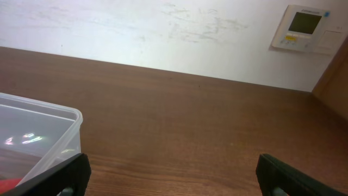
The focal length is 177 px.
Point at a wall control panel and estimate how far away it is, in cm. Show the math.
Pixel: (304, 27)
Opposite edges: (279, 24), (323, 32)
Apparent size = sqrt((323 - 279)^2 + (32 - 24)^2) = 45 px
Actual size ≈ 14.4 cm
Depth = focal length * actual size / apparent size = 177 * 14.4 / 45 = 56.6 cm
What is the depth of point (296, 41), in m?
0.562
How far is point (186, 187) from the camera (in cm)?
26.6
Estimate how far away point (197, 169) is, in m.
0.296
